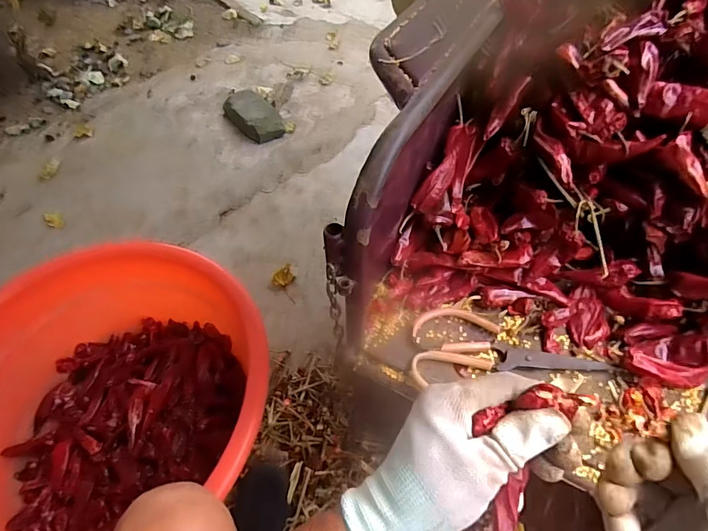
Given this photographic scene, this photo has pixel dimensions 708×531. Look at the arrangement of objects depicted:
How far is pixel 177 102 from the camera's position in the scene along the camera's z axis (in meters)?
1.398

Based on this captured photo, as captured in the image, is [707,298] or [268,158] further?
[268,158]

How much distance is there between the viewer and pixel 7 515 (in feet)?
2.247

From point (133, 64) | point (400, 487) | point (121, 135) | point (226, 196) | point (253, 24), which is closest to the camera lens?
point (400, 487)

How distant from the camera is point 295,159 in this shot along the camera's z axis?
4.159 feet

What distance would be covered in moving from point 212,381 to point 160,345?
15.3 cm

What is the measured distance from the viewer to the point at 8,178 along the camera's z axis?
116.9 centimetres

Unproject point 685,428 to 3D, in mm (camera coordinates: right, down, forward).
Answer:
(180, 89, 254)

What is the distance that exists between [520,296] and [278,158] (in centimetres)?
93.7

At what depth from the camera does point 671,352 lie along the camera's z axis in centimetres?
45.8

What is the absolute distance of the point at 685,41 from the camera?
1.397 feet

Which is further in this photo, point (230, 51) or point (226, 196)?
point (230, 51)

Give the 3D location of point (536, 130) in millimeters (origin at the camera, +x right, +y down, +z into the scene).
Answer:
(181, -135, 454)

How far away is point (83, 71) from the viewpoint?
1.531 meters

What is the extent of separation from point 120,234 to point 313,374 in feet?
1.991

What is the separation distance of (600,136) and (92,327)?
92.9 cm

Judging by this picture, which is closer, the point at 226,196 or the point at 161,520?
the point at 161,520

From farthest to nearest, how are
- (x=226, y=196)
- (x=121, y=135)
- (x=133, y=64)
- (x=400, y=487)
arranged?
(x=133, y=64) → (x=121, y=135) → (x=226, y=196) → (x=400, y=487)

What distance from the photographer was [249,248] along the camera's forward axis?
107.2 cm

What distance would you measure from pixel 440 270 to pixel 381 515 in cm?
29.4

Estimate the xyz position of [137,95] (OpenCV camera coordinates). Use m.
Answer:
(-0.739, -0.577, 1.432)

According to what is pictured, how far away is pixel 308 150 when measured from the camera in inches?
51.04

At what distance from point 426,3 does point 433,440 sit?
0.468 meters
